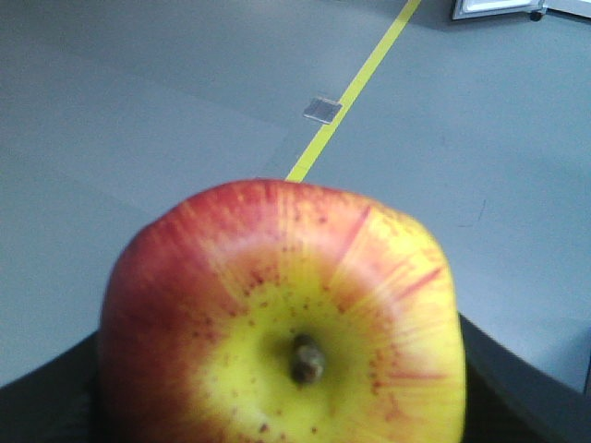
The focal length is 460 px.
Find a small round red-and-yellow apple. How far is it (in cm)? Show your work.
Pixel: (278, 311)
Opposite edges: (102, 311), (456, 311)
Size in the image = 456 - 102 = 354 px
Real size ≈ 7.0 cm
Depth = focal length × real size / size in the image = 460 × 7.0 / 354 = 9.1 cm
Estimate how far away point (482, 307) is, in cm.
125.6
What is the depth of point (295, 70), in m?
1.868
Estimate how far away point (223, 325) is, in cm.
8.3
